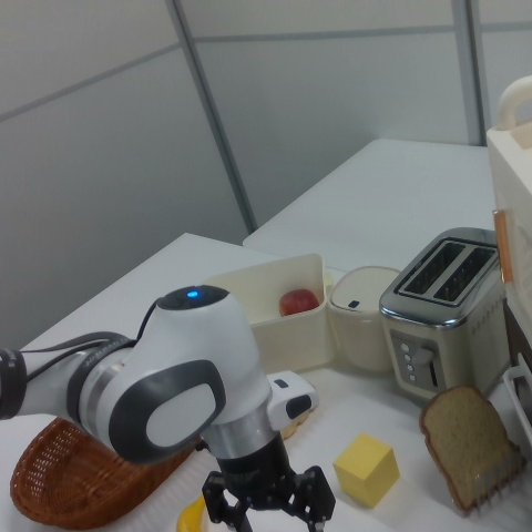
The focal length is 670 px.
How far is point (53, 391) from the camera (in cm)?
66.0
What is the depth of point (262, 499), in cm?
77.3
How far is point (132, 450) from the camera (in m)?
0.604
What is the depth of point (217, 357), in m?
0.652
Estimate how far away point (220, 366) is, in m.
0.656
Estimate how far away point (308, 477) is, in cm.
75.7
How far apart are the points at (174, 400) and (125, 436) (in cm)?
5.1
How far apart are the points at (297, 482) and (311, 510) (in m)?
0.048
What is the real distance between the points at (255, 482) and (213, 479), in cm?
8.5
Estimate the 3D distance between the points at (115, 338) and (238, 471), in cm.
19.3
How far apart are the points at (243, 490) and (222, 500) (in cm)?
9.8
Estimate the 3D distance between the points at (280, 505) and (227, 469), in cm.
8.5
